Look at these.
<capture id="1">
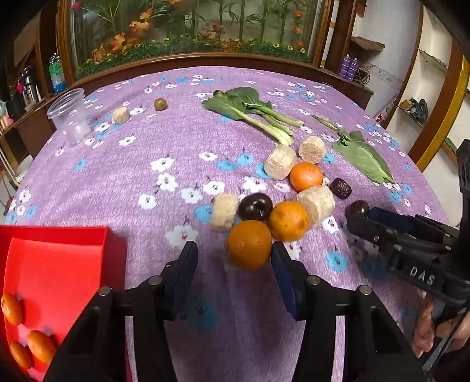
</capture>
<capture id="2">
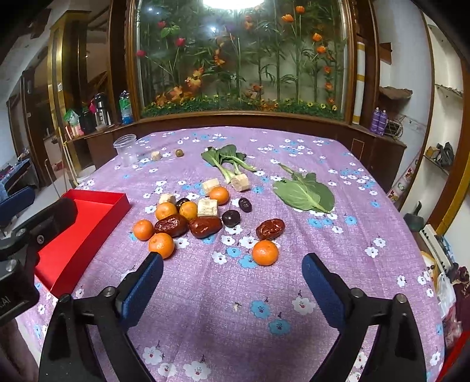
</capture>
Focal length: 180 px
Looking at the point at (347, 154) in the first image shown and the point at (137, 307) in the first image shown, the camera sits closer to the point at (137, 307) in the first image shown.
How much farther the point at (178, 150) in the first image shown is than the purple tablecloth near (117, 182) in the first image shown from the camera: 3.9 cm.
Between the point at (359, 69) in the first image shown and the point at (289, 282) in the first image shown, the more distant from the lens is the point at (359, 69) in the first image shown.
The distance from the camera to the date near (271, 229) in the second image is 24.4 cm.
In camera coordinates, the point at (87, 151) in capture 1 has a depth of 19.8 cm.
